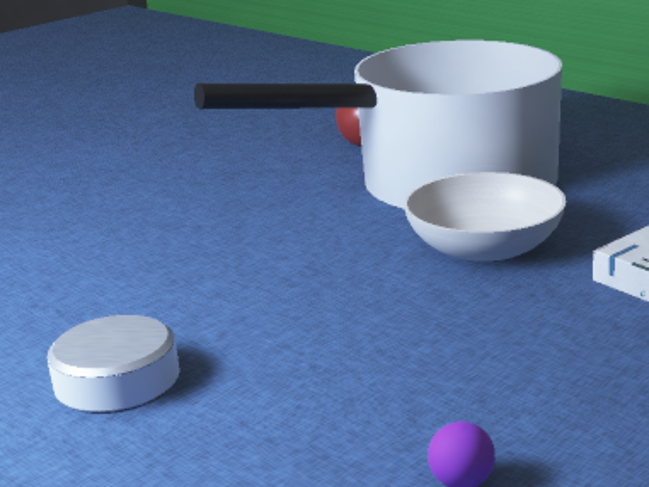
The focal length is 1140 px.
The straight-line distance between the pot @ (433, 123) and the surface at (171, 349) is 36 centimeters.
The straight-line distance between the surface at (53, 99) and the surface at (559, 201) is 77 centimeters.
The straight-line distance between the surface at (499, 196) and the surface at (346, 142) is 29 centimeters.
